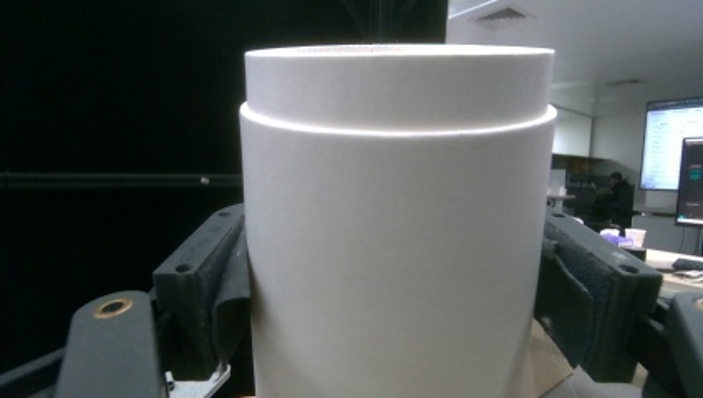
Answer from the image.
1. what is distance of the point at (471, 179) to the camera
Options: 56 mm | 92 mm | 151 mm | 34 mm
56 mm
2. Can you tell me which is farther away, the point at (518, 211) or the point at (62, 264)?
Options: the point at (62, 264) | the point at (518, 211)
the point at (62, 264)
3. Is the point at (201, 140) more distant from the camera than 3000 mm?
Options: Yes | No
No
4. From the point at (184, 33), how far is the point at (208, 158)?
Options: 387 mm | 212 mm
387 mm
